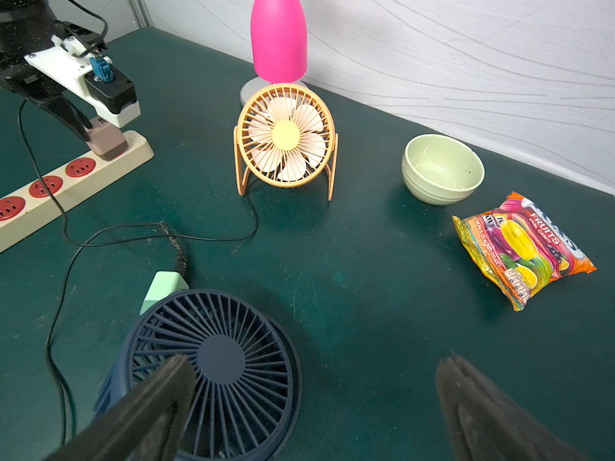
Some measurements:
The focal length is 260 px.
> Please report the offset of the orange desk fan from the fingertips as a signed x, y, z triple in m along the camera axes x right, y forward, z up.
(-0.035, 0.263, 0.162)
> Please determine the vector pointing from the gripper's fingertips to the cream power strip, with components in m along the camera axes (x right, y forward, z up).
(-0.378, 0.228, 0.058)
